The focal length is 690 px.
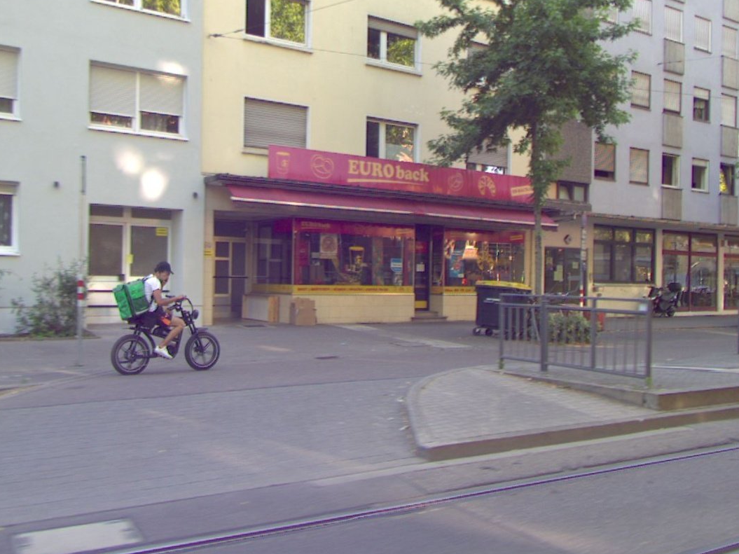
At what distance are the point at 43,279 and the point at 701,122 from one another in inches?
1052

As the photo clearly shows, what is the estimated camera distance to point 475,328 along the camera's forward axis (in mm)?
17806

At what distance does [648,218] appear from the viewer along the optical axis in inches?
1042

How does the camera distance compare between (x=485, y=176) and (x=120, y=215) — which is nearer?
(x=120, y=215)

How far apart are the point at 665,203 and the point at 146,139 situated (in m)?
21.1

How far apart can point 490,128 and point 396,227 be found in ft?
14.1

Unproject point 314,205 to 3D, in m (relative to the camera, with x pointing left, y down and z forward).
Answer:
(1.41, -1.73, 17.25)

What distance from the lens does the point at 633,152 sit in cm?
2765

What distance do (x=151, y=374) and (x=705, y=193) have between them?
90.9ft

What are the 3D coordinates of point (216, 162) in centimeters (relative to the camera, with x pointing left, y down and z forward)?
(388, -281, 1711)

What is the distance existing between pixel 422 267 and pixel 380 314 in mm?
2502

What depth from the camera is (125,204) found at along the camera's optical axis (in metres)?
16.4

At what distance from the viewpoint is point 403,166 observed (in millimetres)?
19705

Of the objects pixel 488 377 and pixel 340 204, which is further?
pixel 340 204

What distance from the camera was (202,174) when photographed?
651 inches

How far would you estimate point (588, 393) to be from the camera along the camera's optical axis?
8034mm

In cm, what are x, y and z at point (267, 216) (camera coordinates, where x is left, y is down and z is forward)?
(310, -175, 2055)

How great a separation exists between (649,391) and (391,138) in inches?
621

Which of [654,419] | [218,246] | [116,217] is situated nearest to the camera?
[654,419]

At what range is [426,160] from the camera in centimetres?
2021

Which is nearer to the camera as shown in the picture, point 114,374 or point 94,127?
point 114,374

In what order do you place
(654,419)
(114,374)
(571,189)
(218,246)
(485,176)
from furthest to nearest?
1. (571,189)
2. (485,176)
3. (218,246)
4. (114,374)
5. (654,419)

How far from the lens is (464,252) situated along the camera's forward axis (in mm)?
23029
